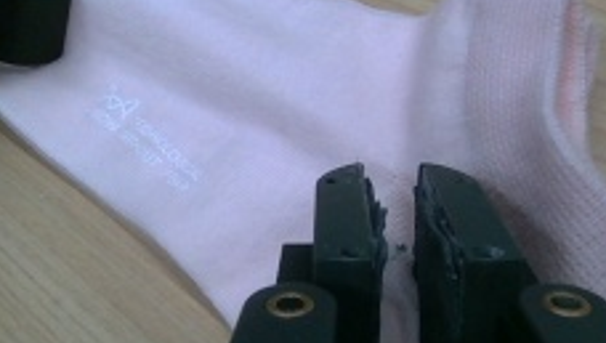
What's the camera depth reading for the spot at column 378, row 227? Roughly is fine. It's roughly 85 mm from the lens.
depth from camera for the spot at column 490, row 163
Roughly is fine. I'd estimate 94 mm.
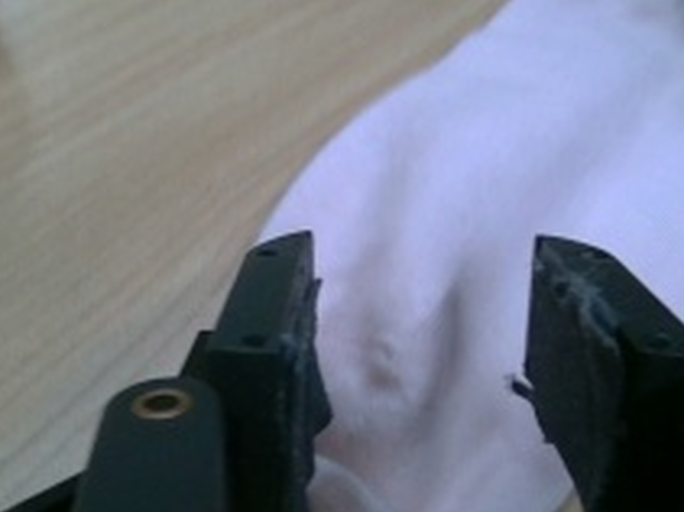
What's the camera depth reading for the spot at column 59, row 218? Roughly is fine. It's roughly 125 mm from the lens.
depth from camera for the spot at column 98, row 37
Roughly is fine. I'd estimate 150 mm.
